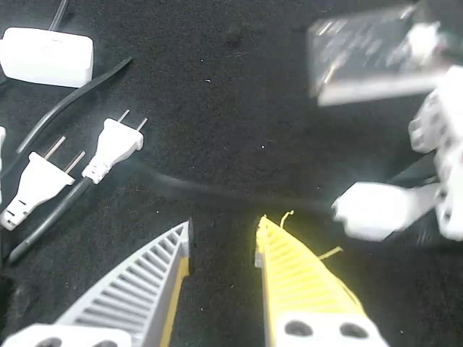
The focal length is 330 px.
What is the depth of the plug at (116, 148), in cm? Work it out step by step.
Actual span ≈ 2.1 cm
Endpoints: (98, 140), (130, 155)
Apparent span = √((130 - 98)² + (155 - 140)²) = 35 px
Distance = focal length × actual span / apparent span = 330 × 2.1 / 35 = 19.8 cm
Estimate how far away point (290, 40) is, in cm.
28.9
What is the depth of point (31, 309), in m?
0.157
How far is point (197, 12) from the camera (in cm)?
28.1
